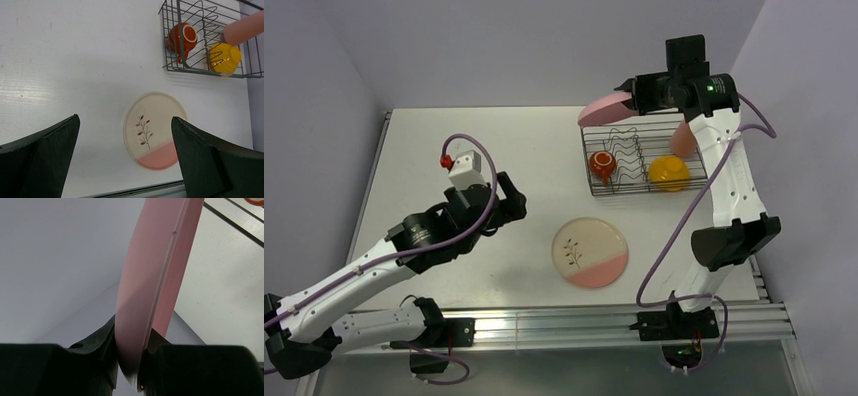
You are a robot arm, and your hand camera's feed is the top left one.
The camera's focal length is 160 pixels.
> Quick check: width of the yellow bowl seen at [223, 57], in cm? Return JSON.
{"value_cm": 10.3}
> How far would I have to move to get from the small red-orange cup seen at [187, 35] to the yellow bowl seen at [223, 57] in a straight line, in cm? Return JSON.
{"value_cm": 17.2}
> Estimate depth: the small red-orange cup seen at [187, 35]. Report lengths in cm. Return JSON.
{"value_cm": 43.0}
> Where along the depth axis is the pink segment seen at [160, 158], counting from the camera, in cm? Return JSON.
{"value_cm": 43.9}
